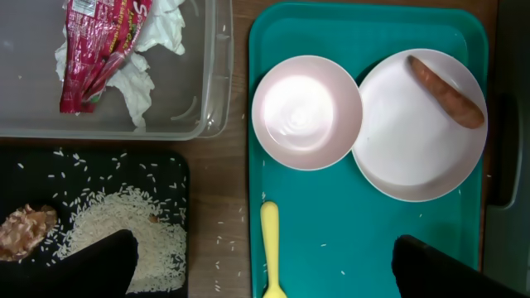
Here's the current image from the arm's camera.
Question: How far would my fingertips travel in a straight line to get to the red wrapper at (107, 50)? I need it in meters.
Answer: 0.249 meters

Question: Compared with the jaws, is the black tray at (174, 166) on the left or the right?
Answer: Left

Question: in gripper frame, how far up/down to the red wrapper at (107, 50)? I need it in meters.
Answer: Up: 0.046 meters

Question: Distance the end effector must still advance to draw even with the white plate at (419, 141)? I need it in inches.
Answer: 9.7 inches

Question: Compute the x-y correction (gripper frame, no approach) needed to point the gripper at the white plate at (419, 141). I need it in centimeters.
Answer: Right: 19.9 centimeters; down: 7.0 centimeters

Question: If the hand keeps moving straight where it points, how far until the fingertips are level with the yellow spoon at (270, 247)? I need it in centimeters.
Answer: 16.8 centimeters

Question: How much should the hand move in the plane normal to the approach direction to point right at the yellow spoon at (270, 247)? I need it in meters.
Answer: Right: 0.005 meters; down: 0.177 meters

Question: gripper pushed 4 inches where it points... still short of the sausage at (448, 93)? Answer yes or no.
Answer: Yes

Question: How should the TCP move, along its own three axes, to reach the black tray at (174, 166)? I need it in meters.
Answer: Left: 0.106 meters; down: 0.083 meters; forward: 0.200 meters

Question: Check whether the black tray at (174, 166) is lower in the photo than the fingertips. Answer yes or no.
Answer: No

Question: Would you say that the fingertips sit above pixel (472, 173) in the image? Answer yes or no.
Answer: No

